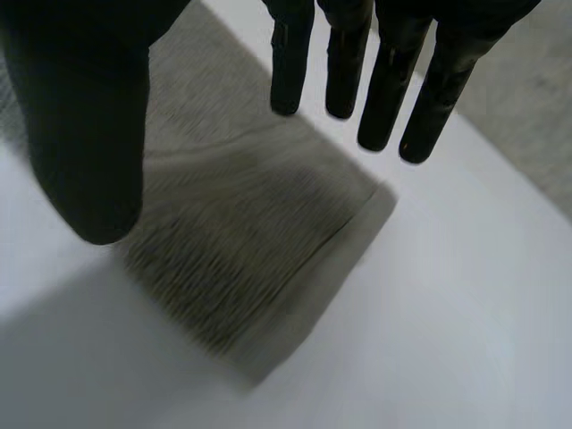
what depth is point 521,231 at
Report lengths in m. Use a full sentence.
Point 521,231 is at a depth of 0.48 metres.

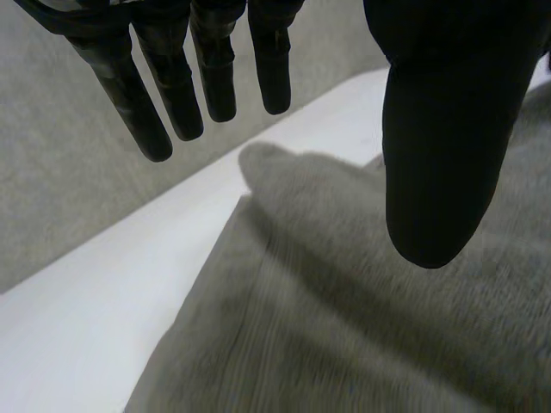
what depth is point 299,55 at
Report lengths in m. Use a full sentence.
Point 299,55 is at a depth of 0.81 metres.

